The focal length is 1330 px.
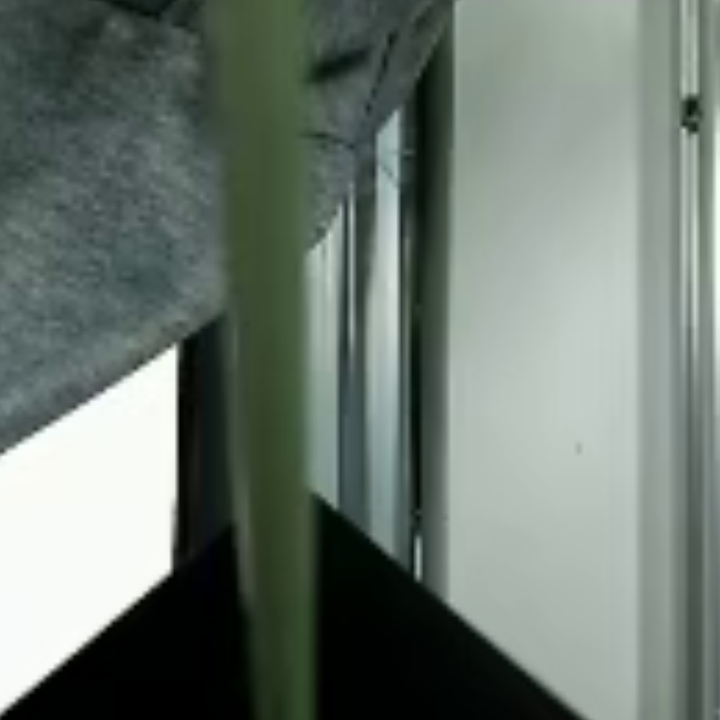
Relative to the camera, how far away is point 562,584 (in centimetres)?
37.4

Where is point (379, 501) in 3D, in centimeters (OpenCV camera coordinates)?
(0.5, 3.7, 35.4)

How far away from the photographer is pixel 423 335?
36.0cm

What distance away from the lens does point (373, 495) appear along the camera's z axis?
0.353 metres

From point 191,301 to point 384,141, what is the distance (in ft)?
0.242

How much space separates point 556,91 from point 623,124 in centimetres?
2.3

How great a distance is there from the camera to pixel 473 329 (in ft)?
1.201

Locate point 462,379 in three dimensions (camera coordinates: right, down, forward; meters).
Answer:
(0.028, 0.005, 0.365)

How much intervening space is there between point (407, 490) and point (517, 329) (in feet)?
0.180

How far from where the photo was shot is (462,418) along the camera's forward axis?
0.364 m

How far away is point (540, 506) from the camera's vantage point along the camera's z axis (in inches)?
14.67

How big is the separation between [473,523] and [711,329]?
9.0 centimetres

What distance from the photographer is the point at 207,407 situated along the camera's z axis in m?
0.335

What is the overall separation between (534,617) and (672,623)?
0.135ft

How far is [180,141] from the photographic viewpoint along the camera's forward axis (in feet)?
1.072

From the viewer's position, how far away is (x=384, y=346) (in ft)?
1.168

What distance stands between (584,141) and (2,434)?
0.599 feet

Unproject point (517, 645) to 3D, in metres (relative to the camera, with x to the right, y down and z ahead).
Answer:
(0.043, 0.078, 0.368)
